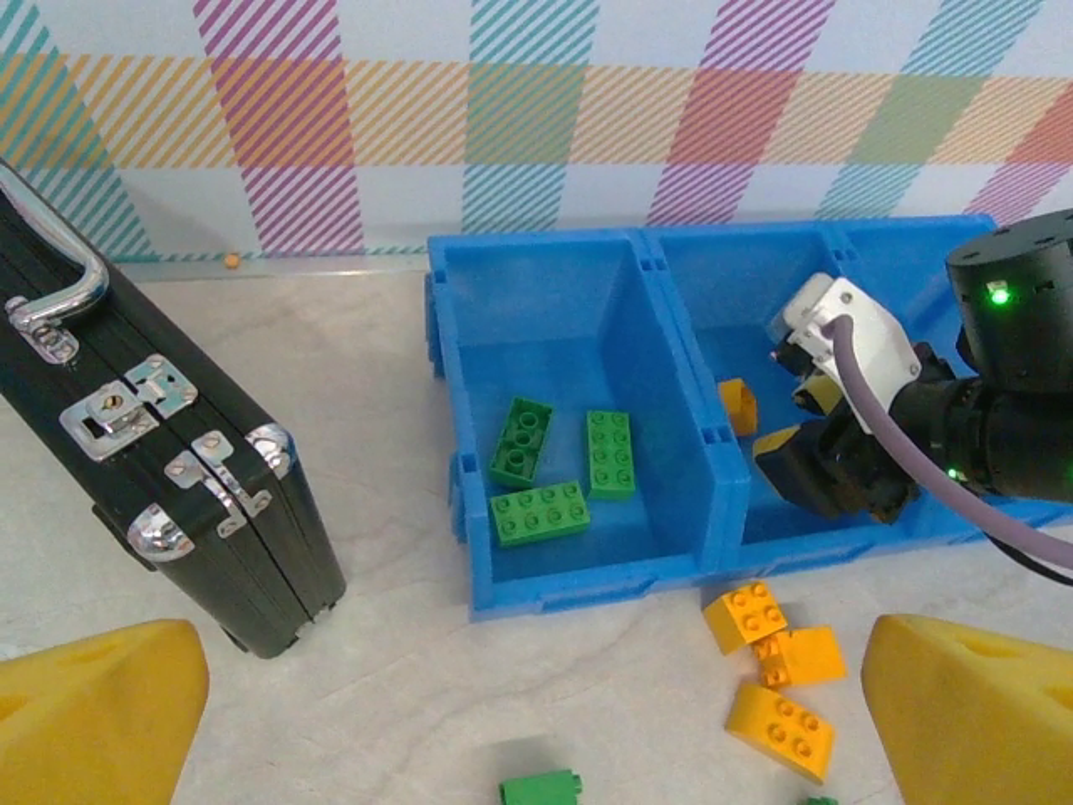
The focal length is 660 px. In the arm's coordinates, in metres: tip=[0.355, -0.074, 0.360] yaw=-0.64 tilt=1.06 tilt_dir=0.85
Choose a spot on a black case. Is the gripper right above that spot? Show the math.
Black case: at (153, 455)
Spot straight below the gripper: (447, 804)
Gap right in the picture ≈ -0.116 m
Gap up in the picture ≈ 0.094 m
Picture right, in the arm's axes = (cos(yaw), sin(yaw)) = (cos(-0.64), sin(-0.64)) = (0.802, -0.597)
Picture up, in the arm's axes = (-sin(yaw), cos(yaw)) = (0.597, 0.802)
Move = gap right × picture right + gap up × picture up = -0.116 × (0.802, -0.597) + 0.094 × (0.597, 0.802) = (-0.037, 0.145) m
Target = tip + move = (0.355, -0.074) + (-0.037, 0.145) = (0.318, 0.071) m
Length of the move = √((-0.037)² + 0.145²) = 0.150 m
Lined up (within 0.02 m)? 0.150 ≥ 0.02, so no
